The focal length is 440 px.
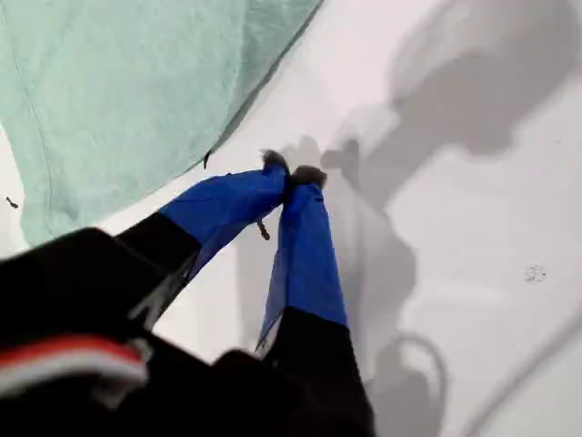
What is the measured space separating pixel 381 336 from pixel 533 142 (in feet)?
0.301

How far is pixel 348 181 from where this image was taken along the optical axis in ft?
0.582

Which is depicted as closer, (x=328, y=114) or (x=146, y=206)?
(x=328, y=114)

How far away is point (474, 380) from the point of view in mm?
170

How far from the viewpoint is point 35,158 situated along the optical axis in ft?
0.932

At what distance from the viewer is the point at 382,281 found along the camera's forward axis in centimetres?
18.2

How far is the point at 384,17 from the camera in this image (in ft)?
0.496

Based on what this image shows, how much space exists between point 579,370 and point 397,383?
0.065 meters

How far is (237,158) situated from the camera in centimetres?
20.1

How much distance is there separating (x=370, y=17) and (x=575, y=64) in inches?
2.53

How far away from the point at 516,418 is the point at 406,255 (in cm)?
7.1

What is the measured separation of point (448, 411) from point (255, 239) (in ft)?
0.353

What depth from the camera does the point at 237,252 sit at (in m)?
0.216

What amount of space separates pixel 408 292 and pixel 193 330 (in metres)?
0.121

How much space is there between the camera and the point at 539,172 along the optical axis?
144 mm

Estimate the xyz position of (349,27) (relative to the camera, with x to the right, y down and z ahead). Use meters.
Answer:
(0.022, -0.068, 0.159)

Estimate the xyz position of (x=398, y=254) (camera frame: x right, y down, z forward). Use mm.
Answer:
(44, 14, 177)

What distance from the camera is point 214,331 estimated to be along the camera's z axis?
0.766 ft

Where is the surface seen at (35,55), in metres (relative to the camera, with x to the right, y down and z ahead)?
(-0.142, -0.092, 0.253)
